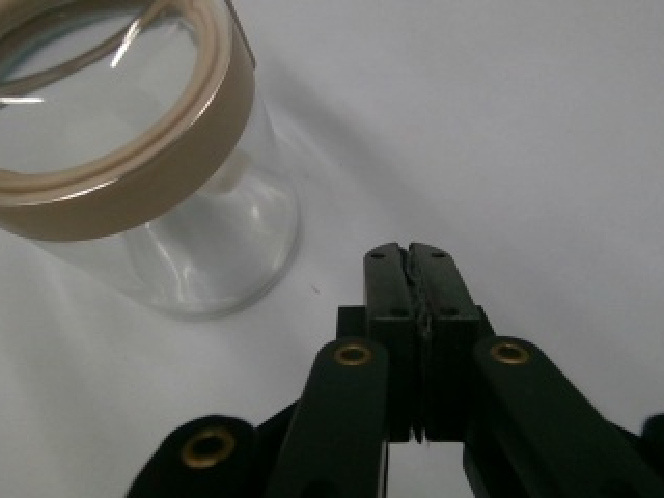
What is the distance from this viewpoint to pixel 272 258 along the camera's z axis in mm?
187

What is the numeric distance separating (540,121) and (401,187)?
73mm

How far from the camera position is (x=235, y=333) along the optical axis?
0.579 ft

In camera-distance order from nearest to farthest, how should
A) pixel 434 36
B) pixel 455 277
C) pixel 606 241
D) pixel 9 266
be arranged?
1. pixel 455 277
2. pixel 606 241
3. pixel 9 266
4. pixel 434 36

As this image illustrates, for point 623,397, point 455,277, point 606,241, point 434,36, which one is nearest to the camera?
point 455,277

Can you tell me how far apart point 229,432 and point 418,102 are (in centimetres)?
18.5

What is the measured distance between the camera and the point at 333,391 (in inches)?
2.45

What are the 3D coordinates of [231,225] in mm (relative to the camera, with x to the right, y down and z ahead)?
(-42, -10, 196)

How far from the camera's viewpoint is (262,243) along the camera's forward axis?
0.19m

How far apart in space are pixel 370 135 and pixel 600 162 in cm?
10.2

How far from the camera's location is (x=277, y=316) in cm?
17.7

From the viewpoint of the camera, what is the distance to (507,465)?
59 millimetres

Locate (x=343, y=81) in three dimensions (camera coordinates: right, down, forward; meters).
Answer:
(0.006, -0.081, 0.220)

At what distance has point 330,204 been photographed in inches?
7.64

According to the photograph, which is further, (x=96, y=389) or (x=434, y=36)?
(x=434, y=36)

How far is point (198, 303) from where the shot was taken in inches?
7.20

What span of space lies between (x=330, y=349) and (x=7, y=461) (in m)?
0.16

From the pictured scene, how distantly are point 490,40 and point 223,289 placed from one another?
0.18 m

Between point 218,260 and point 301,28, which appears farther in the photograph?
point 301,28

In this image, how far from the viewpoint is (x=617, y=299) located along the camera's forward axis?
164 millimetres

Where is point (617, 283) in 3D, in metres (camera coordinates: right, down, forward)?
(0.110, 0.013, 0.166)

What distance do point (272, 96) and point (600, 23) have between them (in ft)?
0.56

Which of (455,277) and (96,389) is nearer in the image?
(455,277)
